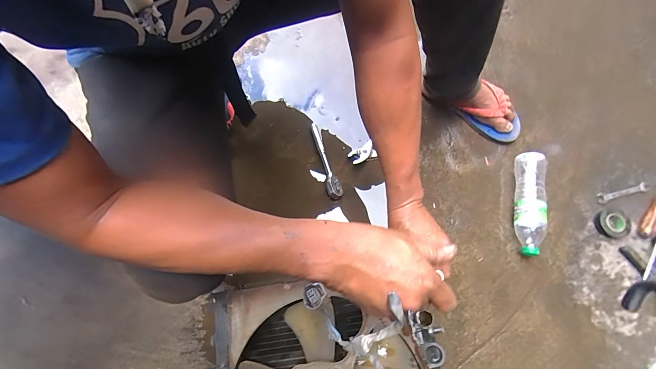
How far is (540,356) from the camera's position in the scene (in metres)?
0.61

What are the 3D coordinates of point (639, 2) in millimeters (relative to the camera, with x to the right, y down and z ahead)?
(851, -498, 861)

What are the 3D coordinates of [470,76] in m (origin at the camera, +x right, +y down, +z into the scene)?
(0.279, -0.211, 0.617)

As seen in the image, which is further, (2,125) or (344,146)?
(344,146)

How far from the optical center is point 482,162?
731mm

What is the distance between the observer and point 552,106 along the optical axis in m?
0.77

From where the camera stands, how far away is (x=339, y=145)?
75.2cm

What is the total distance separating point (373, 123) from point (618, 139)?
690 millimetres

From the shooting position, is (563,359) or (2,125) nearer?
(2,125)

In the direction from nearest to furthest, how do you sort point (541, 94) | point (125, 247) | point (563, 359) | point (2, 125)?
point (2, 125), point (125, 247), point (563, 359), point (541, 94)

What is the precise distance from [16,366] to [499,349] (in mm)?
938

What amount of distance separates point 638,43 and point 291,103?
896mm

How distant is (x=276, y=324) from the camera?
535 millimetres

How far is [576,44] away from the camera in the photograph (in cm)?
82.5

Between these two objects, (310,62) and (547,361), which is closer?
(547,361)

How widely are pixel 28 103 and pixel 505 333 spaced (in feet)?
2.54

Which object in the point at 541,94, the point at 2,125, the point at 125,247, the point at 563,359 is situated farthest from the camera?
the point at 541,94

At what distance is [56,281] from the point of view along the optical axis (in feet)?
2.15

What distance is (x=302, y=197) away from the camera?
2.364 ft

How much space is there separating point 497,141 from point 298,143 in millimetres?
468

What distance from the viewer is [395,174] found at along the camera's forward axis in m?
0.44

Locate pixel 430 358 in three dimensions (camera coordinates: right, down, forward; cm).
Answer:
(15.4, 26.2, 47.4)

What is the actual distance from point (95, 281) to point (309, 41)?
29.41 inches
